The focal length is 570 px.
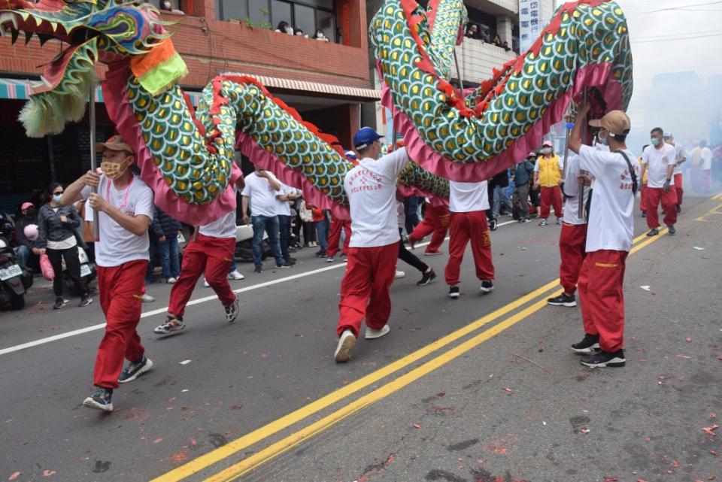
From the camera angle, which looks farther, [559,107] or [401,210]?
[401,210]

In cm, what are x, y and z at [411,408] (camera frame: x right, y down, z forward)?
(32, 107, 368)

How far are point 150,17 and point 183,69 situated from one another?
1.27 feet

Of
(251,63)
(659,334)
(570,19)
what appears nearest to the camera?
(570,19)

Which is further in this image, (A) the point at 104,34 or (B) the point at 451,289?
(B) the point at 451,289

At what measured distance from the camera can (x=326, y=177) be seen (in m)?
5.30

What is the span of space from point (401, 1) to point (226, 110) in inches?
66.5

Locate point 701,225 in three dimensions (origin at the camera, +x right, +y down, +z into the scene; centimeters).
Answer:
(683, -30, 1153)

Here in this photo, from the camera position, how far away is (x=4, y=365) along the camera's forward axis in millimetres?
5242

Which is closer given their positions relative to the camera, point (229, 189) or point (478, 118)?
point (478, 118)

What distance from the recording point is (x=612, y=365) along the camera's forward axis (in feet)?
13.9

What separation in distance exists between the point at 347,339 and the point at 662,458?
2.29 metres

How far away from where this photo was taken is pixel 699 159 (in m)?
20.2

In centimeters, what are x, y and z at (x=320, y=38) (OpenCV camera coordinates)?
(-117, -590, 1673)

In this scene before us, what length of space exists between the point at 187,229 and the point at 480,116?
7.90 metres

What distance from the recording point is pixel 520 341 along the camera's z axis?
489 cm

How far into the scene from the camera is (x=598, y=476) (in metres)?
2.84

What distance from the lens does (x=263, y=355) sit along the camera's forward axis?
4.96 m

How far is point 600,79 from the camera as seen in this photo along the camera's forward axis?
394 centimetres

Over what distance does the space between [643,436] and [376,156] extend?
2965mm

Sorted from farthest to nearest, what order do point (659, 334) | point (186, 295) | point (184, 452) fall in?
1. point (186, 295)
2. point (659, 334)
3. point (184, 452)

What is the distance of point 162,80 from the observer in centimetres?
391

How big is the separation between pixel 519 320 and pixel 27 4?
4611 millimetres
